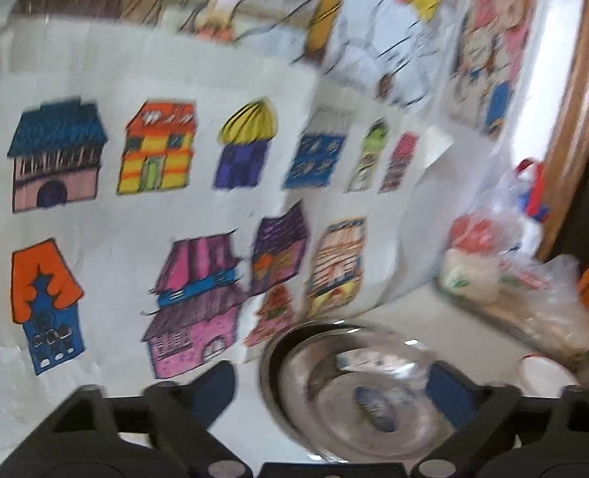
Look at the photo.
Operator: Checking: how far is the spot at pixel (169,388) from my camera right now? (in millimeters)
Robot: ~95 millimeters.
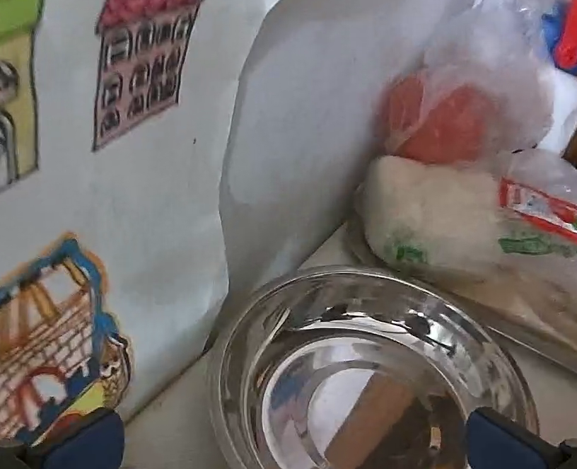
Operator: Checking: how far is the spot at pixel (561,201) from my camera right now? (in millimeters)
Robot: ~316 millimeters.
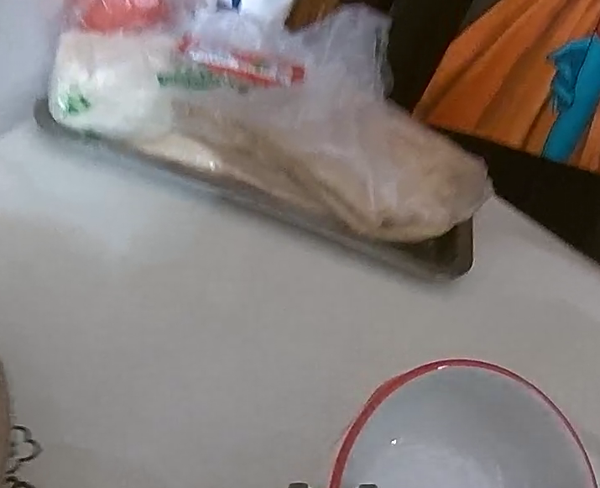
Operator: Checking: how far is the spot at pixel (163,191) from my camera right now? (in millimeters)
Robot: ~376 millimeters.
